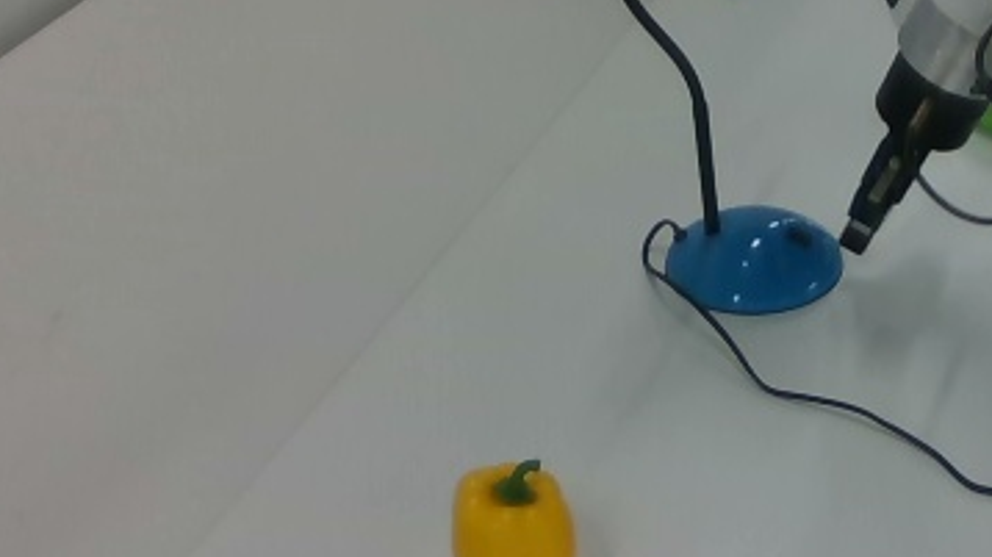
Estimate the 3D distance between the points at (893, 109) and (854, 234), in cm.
12.6
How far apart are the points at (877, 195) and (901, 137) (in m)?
0.044
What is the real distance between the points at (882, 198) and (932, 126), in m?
0.062
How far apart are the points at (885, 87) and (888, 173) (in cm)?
6.0
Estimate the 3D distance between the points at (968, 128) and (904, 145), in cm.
4.6
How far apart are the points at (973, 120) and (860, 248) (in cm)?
15.3
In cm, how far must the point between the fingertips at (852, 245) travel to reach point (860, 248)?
1.2
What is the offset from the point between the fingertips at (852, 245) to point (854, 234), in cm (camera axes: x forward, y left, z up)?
-2.4, 0.0, 0.7
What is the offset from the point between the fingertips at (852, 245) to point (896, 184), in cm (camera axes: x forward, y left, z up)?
-8.5, -2.5, 3.8
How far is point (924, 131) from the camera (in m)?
1.180
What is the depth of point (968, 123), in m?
1.180
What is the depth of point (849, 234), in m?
1.281
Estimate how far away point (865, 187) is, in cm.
119.9
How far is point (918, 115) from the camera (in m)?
1.173
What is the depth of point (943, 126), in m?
1.175
